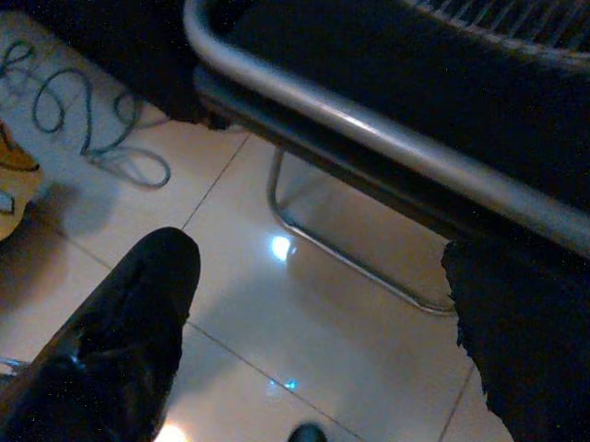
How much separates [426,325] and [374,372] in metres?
0.12

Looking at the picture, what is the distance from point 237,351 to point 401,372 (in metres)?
0.28

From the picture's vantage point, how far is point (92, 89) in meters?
0.85

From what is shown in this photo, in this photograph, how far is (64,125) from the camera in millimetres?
823

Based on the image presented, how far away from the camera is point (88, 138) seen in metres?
0.81

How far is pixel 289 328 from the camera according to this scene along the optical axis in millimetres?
646

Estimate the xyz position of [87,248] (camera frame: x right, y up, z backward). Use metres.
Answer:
(-0.397, -0.058, -0.715)

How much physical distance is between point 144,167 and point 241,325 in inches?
14.88

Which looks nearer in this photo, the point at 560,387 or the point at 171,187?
the point at 560,387

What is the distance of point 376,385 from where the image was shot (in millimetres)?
615

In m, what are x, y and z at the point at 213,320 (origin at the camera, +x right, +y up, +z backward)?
(-0.144, -0.182, -0.663)

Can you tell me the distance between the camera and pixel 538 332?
0.220 feet

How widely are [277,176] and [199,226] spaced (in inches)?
7.07

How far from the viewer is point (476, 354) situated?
8.3 cm

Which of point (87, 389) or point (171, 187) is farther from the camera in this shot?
point (171, 187)

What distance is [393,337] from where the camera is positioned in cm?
62.7

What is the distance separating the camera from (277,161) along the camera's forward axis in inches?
28.22

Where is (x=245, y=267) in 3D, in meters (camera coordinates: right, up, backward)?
(-0.089, -0.090, -0.680)

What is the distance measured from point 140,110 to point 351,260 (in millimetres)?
558

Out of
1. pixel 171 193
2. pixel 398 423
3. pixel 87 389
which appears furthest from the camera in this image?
pixel 171 193

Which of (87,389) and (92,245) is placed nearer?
(87,389)

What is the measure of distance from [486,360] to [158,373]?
6.6 cm

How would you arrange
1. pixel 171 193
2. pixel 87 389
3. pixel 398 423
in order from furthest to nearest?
pixel 171 193 > pixel 398 423 > pixel 87 389
